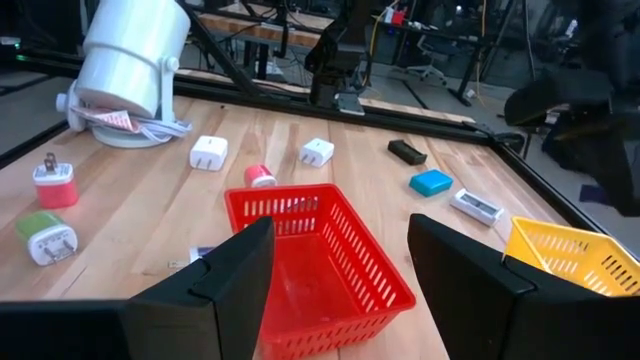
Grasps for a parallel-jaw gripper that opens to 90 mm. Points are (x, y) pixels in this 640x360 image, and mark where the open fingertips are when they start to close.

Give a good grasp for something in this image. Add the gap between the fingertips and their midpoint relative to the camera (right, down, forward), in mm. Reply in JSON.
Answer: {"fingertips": [[22, 193], [88, 180]], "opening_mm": 53, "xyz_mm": [-259, 10, 320]}

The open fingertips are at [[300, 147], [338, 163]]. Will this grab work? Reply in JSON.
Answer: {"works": true}

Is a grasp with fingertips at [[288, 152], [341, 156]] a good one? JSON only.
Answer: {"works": true}

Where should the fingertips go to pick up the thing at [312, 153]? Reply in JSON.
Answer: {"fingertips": [[296, 151], [337, 160]]}

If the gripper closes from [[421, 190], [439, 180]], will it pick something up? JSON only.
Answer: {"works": false, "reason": "too_narrow"}

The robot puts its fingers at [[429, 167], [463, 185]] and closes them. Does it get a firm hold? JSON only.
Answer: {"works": false, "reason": "misses"}

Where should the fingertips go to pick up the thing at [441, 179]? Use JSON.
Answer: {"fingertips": [[403, 177], [439, 201]]}

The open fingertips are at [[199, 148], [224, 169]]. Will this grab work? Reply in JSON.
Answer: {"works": true}

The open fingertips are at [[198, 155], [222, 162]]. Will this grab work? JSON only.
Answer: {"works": false, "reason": "too_narrow"}

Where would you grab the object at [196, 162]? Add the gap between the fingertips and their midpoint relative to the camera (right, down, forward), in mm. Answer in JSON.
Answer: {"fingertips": [[188, 154], [232, 161]], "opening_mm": 59, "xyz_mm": [-144, -25, 436]}

